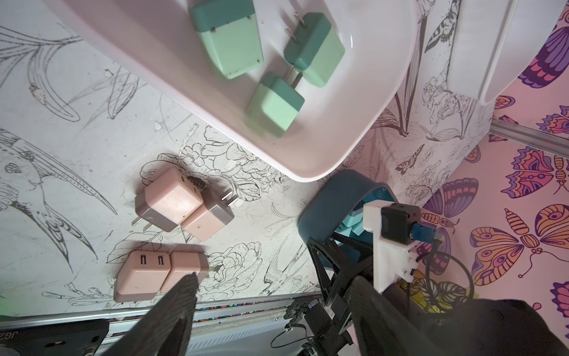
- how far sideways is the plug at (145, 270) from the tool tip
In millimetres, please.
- Left 134 millimetres
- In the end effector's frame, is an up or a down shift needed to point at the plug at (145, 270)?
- Down
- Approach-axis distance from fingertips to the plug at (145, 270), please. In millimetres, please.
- Approx. 80 millimetres
